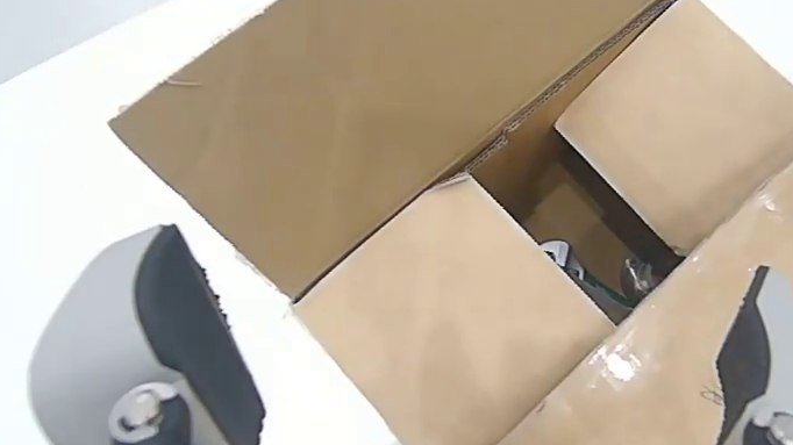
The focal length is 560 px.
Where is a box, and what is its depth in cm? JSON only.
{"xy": [374, 140], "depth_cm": 28.3}
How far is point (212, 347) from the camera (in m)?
0.101
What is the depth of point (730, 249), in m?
0.294
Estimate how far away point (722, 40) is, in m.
0.344
